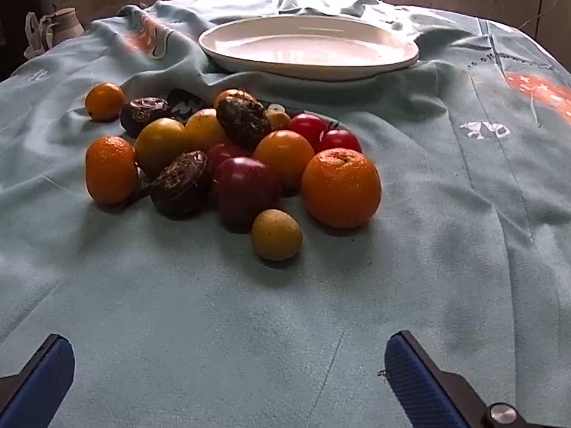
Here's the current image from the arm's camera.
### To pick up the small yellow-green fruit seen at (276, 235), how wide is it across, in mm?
25 mm

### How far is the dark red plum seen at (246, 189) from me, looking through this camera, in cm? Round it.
20 cm

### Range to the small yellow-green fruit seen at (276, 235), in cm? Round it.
18 cm

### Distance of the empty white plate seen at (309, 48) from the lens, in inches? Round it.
17 in

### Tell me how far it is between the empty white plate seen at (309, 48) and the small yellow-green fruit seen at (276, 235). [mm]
344 mm

